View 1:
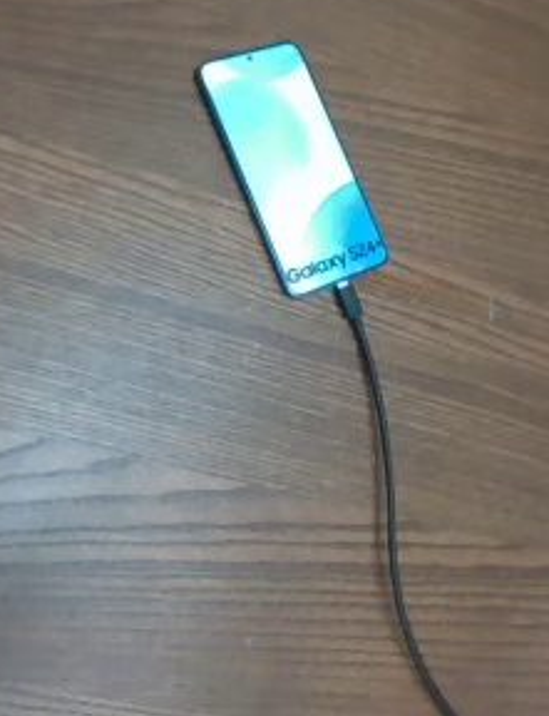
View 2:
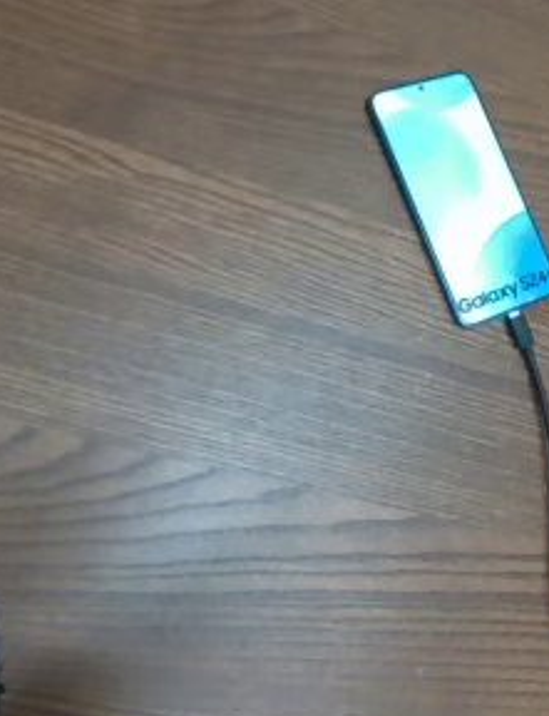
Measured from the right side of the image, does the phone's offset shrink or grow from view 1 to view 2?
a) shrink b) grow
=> a) shrink
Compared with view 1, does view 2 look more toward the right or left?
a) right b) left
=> b) left
